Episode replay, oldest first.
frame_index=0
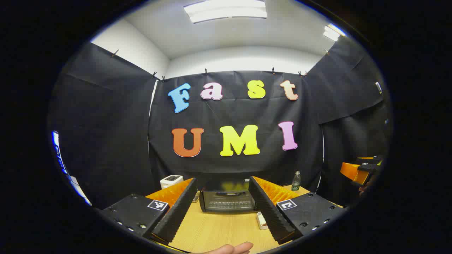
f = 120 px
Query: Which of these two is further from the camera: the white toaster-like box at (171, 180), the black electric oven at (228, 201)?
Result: The white toaster-like box
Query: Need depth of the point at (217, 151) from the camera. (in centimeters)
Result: Around 90.1 cm
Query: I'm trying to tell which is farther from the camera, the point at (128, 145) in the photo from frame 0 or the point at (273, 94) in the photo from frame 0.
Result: The point at (273, 94) in the photo from frame 0
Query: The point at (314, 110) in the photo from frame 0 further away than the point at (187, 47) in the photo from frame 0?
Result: No
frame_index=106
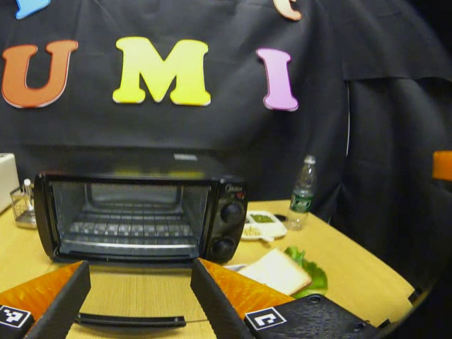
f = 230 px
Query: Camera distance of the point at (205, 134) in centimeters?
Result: Around 73.2 cm
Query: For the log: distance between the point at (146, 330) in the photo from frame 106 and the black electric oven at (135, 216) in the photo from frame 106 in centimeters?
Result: Around 28.8 cm
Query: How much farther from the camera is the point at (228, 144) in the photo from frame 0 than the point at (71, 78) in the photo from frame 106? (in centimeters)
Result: 36.8 cm
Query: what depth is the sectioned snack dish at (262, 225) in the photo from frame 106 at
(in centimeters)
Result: Around 52.5 cm
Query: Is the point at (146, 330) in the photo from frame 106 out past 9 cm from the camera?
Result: Yes
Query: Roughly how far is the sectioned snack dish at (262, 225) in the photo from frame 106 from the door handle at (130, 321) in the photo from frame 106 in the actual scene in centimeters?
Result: Around 38.7 cm
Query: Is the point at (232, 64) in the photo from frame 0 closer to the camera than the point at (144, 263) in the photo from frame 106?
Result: No
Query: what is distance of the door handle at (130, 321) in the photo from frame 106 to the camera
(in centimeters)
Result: Around 19.0 cm
